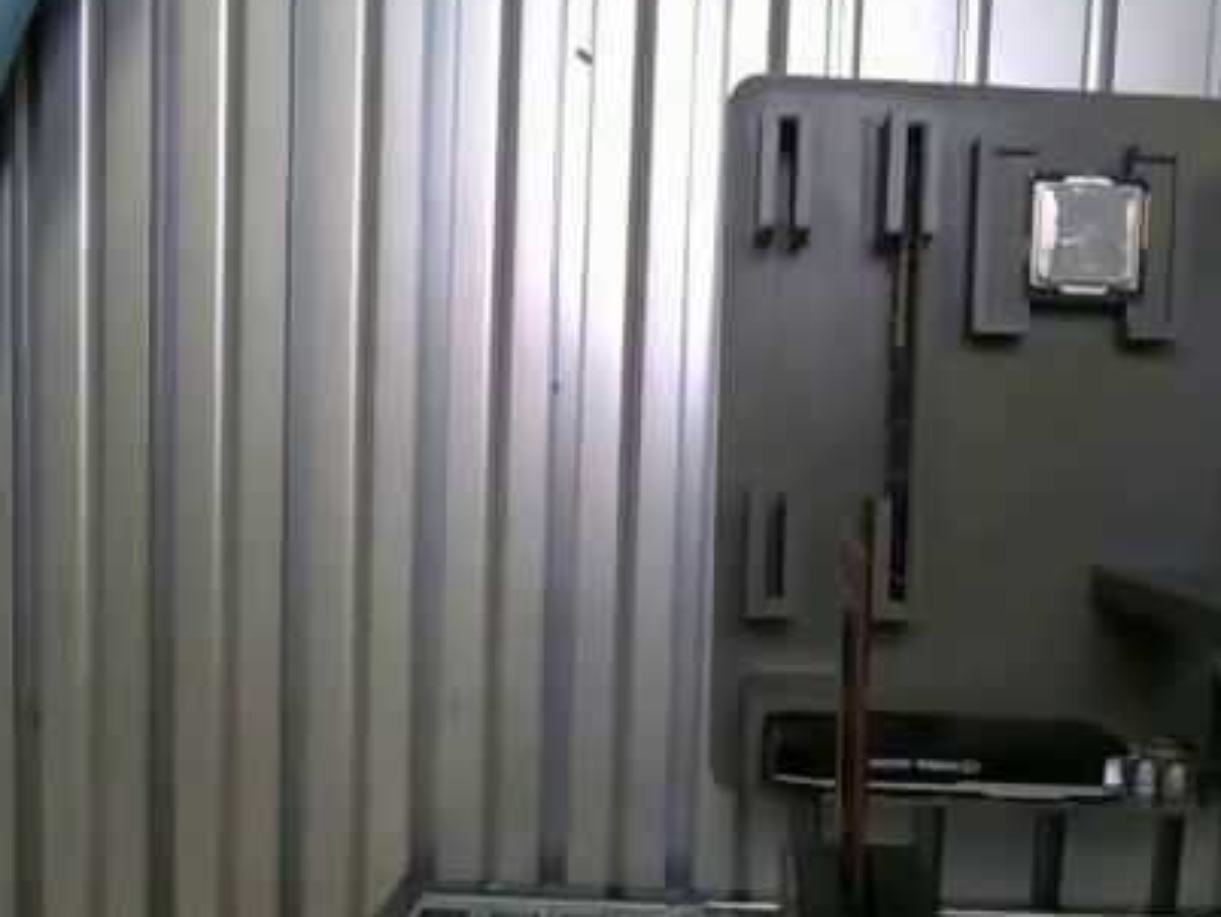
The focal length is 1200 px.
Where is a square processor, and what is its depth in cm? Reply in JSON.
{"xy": [1088, 220], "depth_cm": 34.7}
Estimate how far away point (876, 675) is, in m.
0.366
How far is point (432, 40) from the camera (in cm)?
35.2
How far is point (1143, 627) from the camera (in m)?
0.370
